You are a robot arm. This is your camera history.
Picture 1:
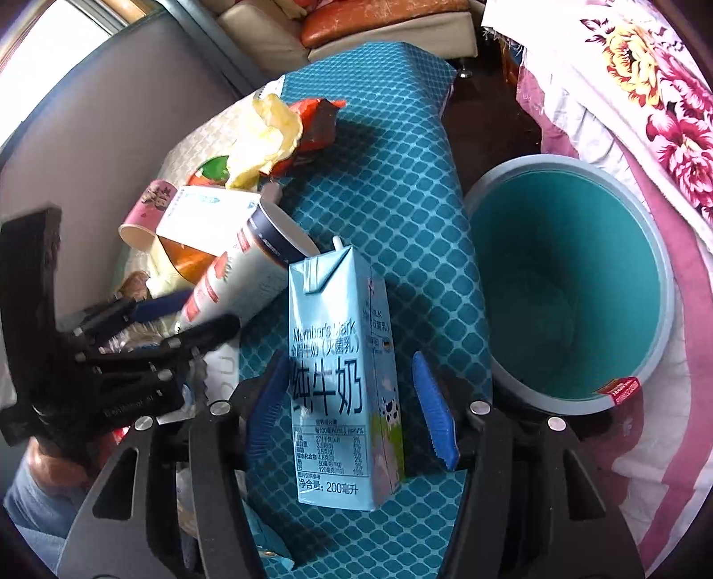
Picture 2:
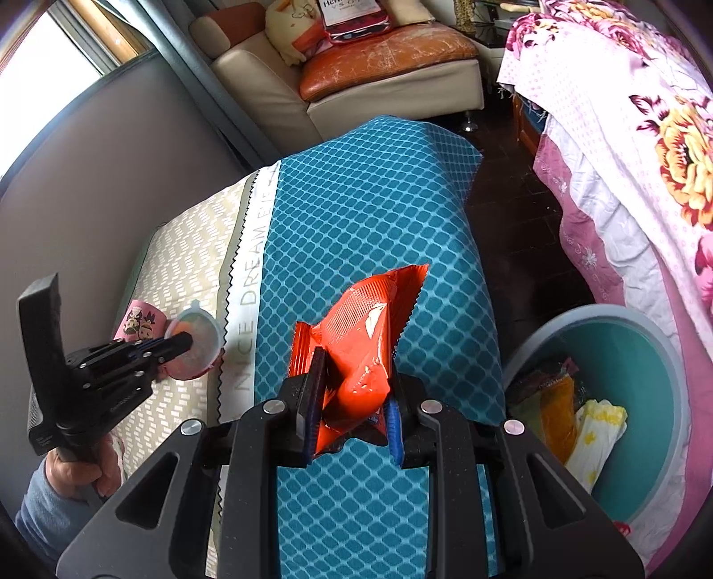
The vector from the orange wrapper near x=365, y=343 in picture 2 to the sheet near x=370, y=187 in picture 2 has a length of 19.3 centimeters.
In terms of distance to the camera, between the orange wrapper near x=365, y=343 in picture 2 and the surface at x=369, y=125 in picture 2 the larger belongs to the surface at x=369, y=125 in picture 2.
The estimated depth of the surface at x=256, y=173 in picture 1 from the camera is 19.7 centimeters.
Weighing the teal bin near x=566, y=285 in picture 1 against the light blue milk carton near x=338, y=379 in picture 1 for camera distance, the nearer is the light blue milk carton.
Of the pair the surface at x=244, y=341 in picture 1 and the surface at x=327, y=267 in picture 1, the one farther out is the surface at x=244, y=341 in picture 1.
